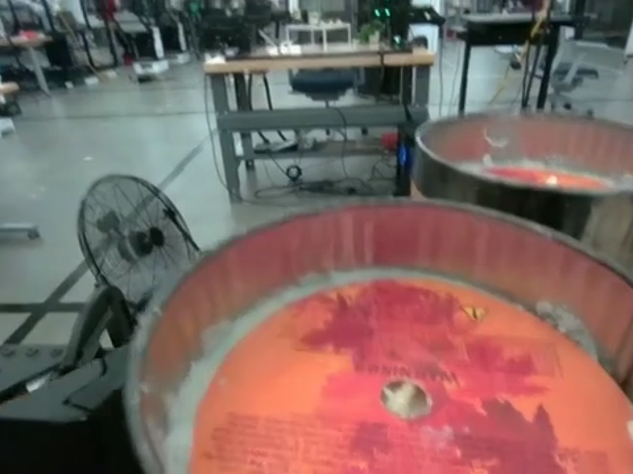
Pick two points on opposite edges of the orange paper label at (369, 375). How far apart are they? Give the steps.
Actual size ≈ 7.5 cm
Opposite edges: (215, 375), (607, 375)
Apparent size = 607 - 215 = 392 px
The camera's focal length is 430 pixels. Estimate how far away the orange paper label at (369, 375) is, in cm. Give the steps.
Depth = focal length * actual size / apparent size = 430 * 7.5 / 392 = 8.2 cm
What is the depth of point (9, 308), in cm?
182.9
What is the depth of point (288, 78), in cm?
306.0
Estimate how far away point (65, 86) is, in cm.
611.8
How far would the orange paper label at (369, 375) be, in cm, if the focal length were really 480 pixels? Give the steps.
Depth = focal length * actual size / apparent size = 480 * 7.5 / 392 = 9.2 cm
